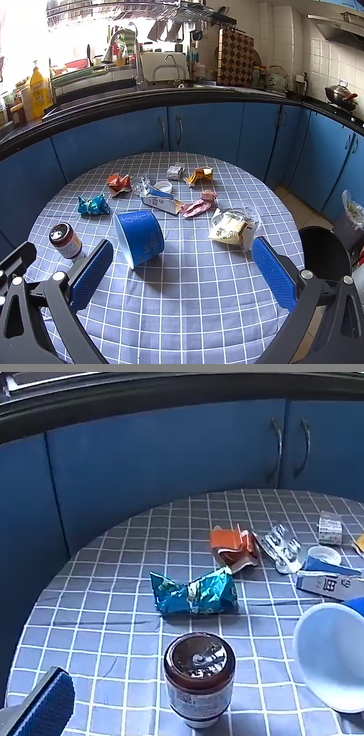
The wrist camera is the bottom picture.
Who is nearer to the camera, the blue-white carton near <328, 581> or the brown jar near <198, 679>?
The brown jar, I think.
Which of the teal wrapper near <193, 596> and the blister pack near <283, 547> is at the greater distance from the camera?
It would be the blister pack.
Looking at the picture, what's the actual width of the brown jar near <198, 679>? Roughly is fine.
The brown jar near <198, 679>: about 4 centimeters.
